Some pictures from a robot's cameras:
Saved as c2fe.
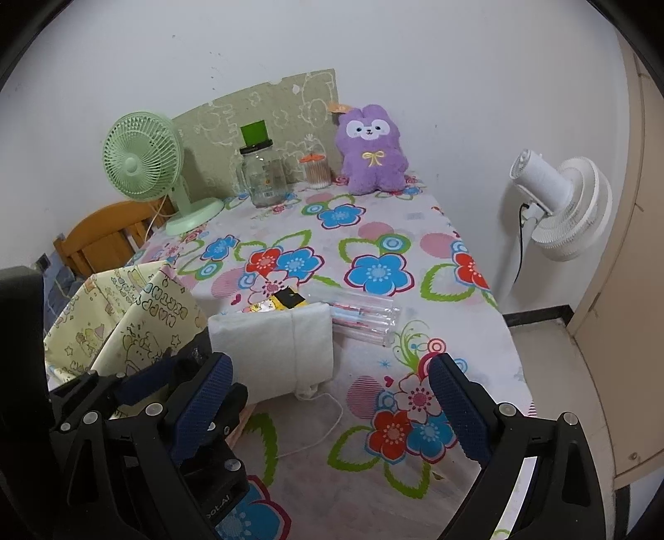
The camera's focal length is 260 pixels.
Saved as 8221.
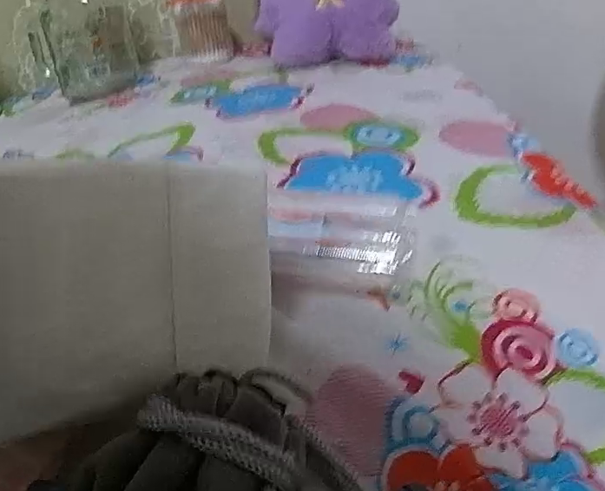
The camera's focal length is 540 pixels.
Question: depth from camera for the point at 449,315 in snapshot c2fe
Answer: Approximately 23.3 cm.

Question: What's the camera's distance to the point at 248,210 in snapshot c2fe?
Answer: Approximately 54.4 cm.

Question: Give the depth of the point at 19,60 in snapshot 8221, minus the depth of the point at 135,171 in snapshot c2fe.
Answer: 22.0 cm.

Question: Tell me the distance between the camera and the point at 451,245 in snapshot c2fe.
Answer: Approximately 31.9 cm.

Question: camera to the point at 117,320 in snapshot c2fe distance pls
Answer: Approximately 29.0 cm.

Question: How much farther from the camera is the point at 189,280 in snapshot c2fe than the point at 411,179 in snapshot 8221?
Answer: 8.6 cm.

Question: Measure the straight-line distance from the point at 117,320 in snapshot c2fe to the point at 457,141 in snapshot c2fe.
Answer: Approximately 80.9 cm.

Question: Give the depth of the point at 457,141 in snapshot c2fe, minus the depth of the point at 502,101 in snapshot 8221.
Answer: -15.6 cm.

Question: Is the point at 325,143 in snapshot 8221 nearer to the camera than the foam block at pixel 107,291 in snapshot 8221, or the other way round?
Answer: The foam block at pixel 107,291 in snapshot 8221.

